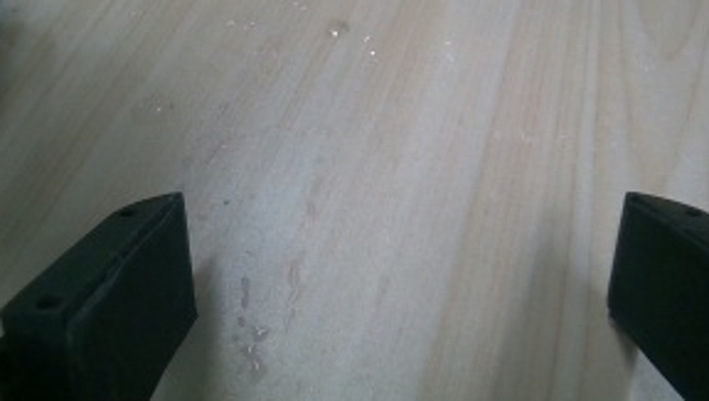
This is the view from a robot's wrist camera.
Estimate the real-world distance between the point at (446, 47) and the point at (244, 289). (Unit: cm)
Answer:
The point at (244, 289) lies at a distance from the point at (446, 47) of about 8cm.
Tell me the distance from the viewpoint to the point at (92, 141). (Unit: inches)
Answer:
The point at (92, 141) has a depth from the camera of 5in.
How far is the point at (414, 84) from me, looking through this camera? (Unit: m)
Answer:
The point at (414, 84) lies at roughly 0.13m from the camera.
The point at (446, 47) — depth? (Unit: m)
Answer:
The z-distance from the camera to the point at (446, 47) is 0.13m.
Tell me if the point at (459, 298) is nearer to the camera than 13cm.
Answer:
yep
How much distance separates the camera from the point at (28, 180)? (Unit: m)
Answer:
The point at (28, 180) is at a depth of 0.11m.
